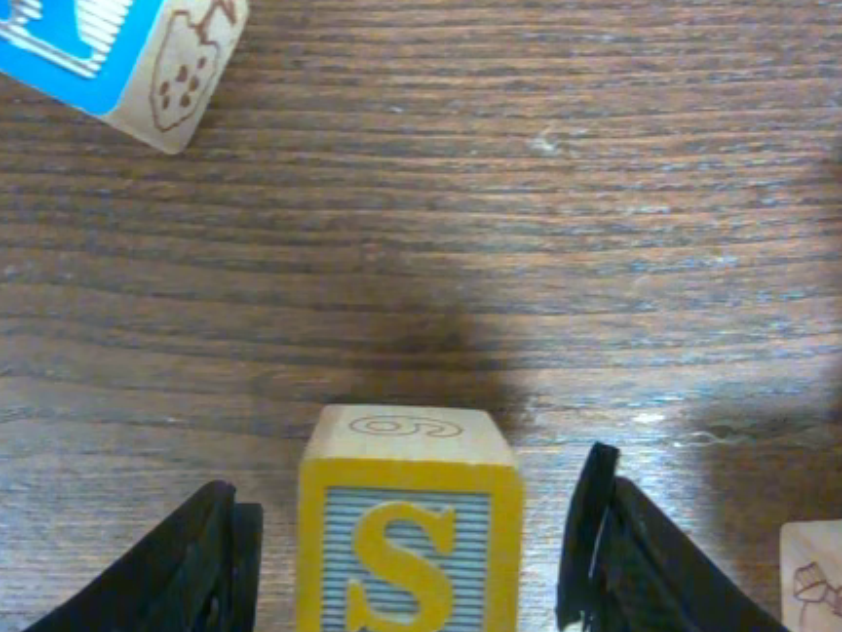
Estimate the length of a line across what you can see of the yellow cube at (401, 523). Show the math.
Real span ≈ 3.0 cm
Edge pixels: (299, 523), (521, 523)
Span in the image = 521 - 299 = 222 px
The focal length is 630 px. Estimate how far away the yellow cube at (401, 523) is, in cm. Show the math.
Depth = focal length * real span / span in the image = 630 * 3.0 / 222 = 8.5 cm
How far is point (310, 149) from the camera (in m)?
0.12
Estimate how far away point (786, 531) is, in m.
0.12
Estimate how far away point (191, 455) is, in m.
0.12
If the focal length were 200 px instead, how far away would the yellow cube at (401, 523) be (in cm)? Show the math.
Depth = focal length * real span / span in the image = 200 * 3.0 / 222 = 2.7 cm
